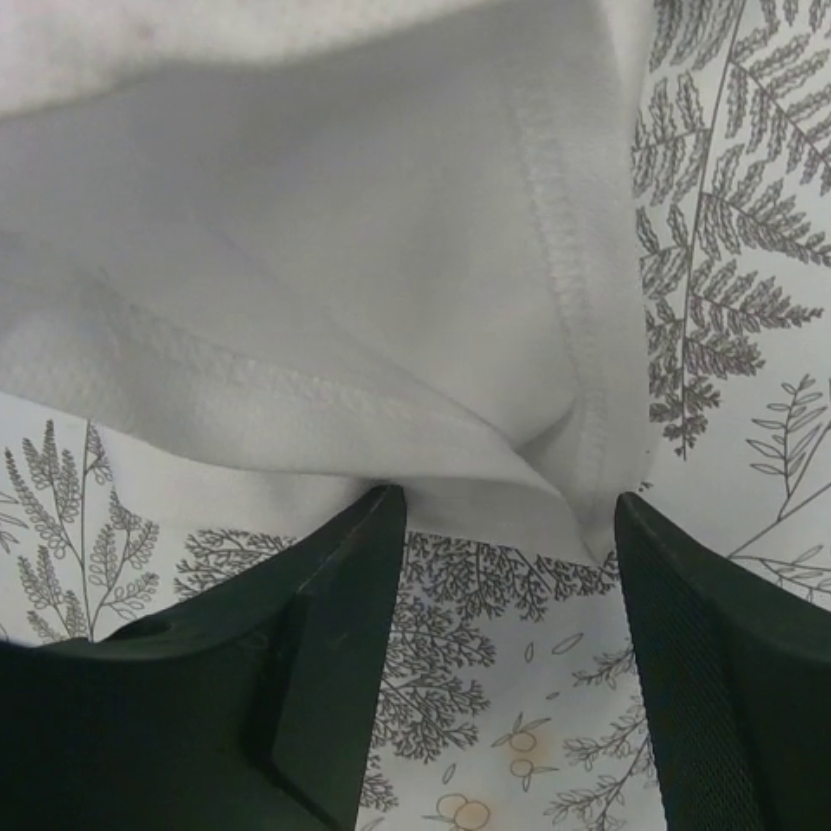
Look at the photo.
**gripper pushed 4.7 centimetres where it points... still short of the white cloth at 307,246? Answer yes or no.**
no

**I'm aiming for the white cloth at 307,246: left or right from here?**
left

